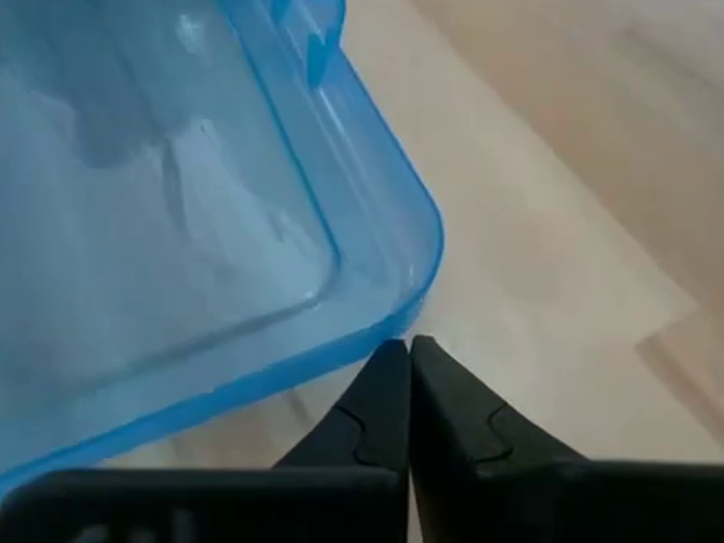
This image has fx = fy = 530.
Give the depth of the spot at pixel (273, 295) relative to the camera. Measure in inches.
5.6 inches
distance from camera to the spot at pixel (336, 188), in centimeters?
15.9 centimeters
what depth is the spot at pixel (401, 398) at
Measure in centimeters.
7.7 centimeters
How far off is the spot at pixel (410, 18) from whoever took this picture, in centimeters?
20.4 centimeters
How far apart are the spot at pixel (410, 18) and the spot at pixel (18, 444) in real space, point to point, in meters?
0.192 meters
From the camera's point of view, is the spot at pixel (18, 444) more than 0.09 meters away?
Yes
